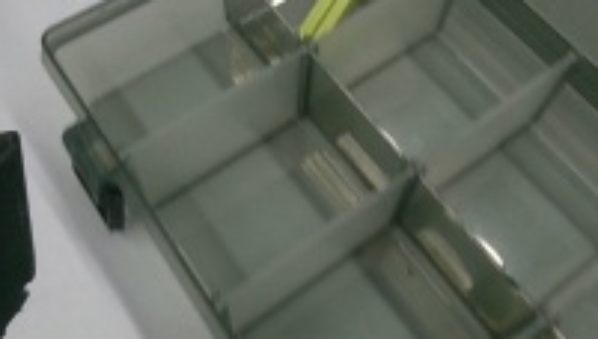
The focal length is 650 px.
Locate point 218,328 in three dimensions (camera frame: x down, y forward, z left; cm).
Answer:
(3.8, 16.1, 2.0)

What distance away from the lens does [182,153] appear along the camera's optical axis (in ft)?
0.628

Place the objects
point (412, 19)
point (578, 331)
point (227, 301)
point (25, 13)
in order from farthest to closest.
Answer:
point (25, 13), point (412, 19), point (578, 331), point (227, 301)

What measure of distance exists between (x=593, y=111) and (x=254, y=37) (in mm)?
116

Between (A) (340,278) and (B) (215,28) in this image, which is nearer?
(A) (340,278)

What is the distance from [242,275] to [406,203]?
5.5 centimetres

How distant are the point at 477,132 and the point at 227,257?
84 mm

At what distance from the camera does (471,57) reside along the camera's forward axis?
23.4 centimetres

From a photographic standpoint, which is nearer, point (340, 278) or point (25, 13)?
point (340, 278)

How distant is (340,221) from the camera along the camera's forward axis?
167 millimetres

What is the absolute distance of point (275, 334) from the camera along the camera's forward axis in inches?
7.63

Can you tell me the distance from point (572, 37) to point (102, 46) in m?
0.169

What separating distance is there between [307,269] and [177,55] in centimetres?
9.8

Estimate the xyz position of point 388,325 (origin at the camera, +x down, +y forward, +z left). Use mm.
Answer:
(46, 196, -26)

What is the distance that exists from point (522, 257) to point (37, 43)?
0.185 meters

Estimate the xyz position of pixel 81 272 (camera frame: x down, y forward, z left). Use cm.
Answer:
(3.1, 20.1, 6.7)

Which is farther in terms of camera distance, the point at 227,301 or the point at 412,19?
the point at 412,19

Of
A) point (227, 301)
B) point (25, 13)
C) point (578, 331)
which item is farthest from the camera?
point (25, 13)

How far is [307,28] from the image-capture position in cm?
23.0

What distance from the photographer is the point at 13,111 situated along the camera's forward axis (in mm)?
223

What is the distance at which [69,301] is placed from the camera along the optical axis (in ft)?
0.646

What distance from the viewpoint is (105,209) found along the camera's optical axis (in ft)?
0.621

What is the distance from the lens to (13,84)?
0.748ft
